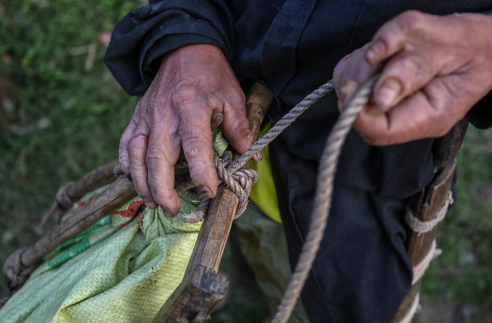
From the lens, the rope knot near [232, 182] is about fifty-seven centimetres away.
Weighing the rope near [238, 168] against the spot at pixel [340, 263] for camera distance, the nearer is the rope near [238, 168].
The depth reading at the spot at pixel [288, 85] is sixty-four centimetres.
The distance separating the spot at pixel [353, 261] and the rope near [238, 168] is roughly twenty-one centimetres.
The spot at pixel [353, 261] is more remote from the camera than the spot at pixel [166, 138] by twelve centimetres.
